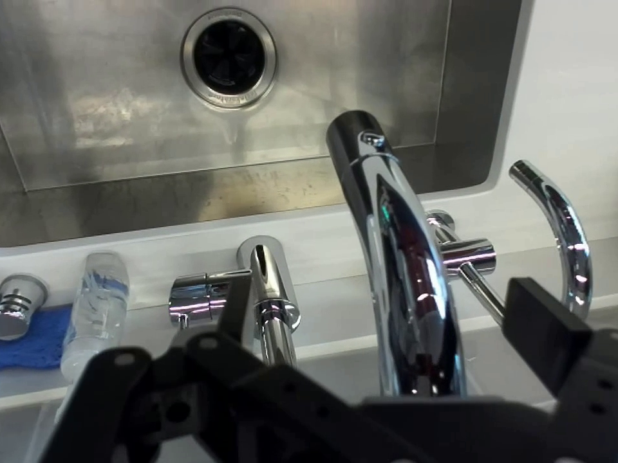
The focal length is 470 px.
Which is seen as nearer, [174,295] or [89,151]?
[174,295]

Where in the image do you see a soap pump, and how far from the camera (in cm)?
(100, 296), 45.0 cm

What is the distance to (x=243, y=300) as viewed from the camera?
13.8 centimetres

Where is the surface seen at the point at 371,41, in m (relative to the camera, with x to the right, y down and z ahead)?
(0.080, -0.246, 0.614)

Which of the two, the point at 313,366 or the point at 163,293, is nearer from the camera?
the point at 313,366

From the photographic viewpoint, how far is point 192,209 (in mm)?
564

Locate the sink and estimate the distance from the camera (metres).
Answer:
[103, 129], 0.595 metres

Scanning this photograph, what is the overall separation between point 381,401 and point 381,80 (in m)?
0.601

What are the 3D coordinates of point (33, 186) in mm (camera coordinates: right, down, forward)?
(-361, -59, 607)

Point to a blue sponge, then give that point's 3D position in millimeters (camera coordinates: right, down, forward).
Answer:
(22, 341), at (-282, 109, 456)

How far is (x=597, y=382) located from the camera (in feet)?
0.308

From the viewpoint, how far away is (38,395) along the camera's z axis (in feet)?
1.440

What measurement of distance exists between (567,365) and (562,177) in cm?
51.2

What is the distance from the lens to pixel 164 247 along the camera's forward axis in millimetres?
502

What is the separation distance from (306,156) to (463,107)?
21.7 cm

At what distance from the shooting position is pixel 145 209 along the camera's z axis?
0.564 metres

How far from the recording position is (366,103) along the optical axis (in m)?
0.655

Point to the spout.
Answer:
(409,270)

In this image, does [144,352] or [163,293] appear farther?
[163,293]

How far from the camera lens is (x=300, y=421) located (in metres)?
0.082

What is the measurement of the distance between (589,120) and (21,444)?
2.164 ft

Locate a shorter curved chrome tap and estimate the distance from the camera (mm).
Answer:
(566, 238), 328 mm
